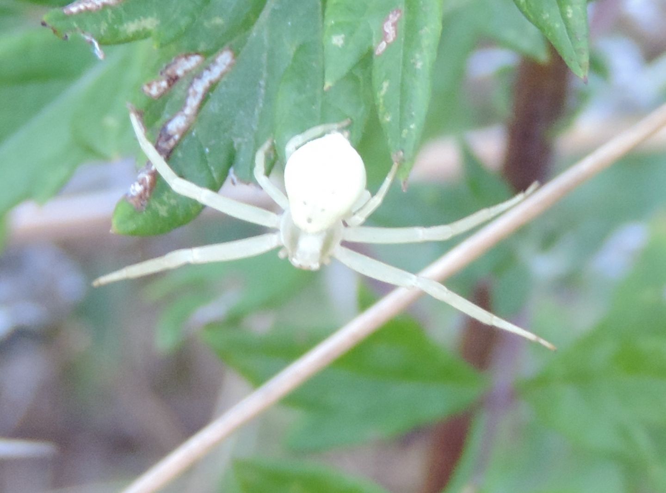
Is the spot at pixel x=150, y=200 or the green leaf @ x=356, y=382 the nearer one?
the spot at pixel x=150, y=200

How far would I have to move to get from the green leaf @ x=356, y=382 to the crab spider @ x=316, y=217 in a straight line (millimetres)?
15 millimetres

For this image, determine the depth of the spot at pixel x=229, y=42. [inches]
1.8 inches

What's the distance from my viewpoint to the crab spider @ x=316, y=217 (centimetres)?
5.6 centimetres

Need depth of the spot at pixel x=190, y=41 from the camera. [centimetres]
4.6 centimetres

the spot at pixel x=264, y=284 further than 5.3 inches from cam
no

